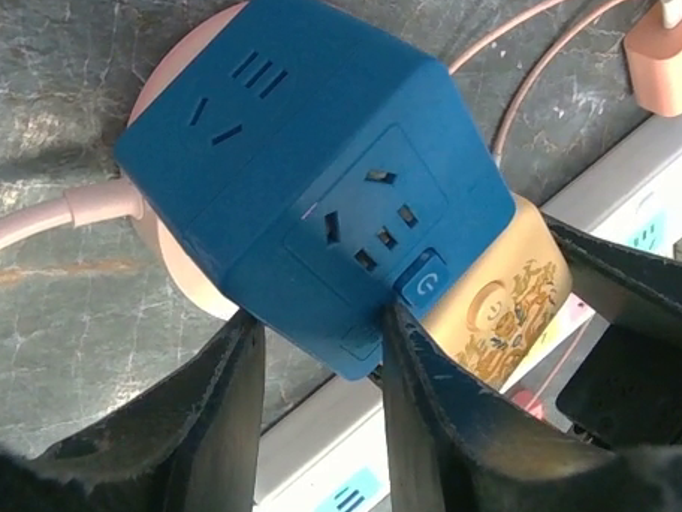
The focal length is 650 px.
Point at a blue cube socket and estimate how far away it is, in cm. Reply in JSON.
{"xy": [305, 160], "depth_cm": 12.0}
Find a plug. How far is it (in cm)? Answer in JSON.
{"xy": [675, 53], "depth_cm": 28.1}
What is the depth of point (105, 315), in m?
0.21
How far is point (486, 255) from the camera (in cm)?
15.8
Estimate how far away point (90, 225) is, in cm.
19.4
